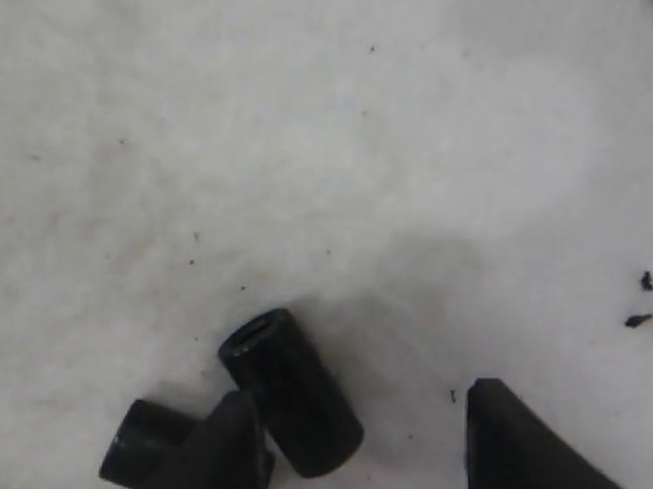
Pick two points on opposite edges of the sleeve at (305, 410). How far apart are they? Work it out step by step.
Actual size ≈ 3.7 cm
Edge pixels: (246, 322), (341, 464)
Apparent size = √((341 − 246)² + (464 − 322)²) = 171 px
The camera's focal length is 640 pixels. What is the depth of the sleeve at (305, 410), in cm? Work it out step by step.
Distance from the camera = focal length × actual size ÷ apparent size = 640 × 3.7 ÷ 171 = 13.8 cm
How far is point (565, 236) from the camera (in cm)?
14.7
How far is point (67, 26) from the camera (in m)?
0.13
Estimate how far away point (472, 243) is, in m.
0.14
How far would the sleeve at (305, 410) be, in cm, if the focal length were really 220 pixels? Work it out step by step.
Distance from the camera = focal length × actual size ÷ apparent size = 220 × 3.7 ÷ 171 = 4.8 cm
